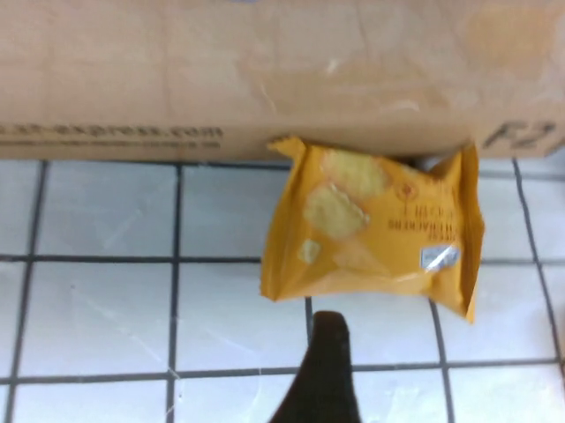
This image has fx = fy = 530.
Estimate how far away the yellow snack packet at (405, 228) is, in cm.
19.5
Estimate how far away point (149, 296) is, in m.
0.192
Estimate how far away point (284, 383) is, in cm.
18.7
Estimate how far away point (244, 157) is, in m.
0.212
